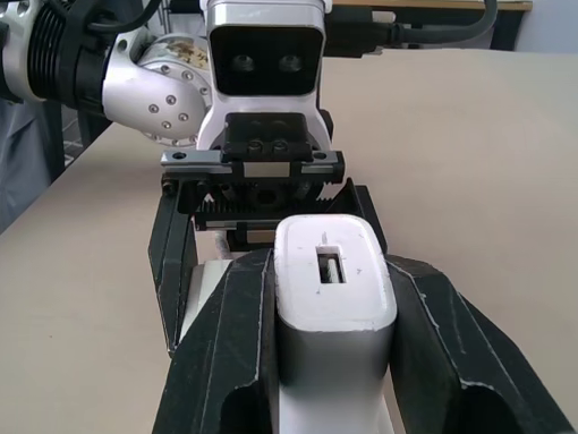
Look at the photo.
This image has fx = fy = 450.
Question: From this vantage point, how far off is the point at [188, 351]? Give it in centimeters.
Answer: Estimated at 6.3 cm.

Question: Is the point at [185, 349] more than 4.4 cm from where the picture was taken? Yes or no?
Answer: Yes.

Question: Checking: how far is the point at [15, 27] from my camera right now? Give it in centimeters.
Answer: Roughly 23.1 cm from the viewpoint.

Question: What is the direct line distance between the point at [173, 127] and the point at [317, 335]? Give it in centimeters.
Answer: Roughly 21.0 cm in a straight line.

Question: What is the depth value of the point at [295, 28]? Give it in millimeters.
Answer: 140 mm, roughly.

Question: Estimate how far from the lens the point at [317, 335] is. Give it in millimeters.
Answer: The depth is 75 mm.

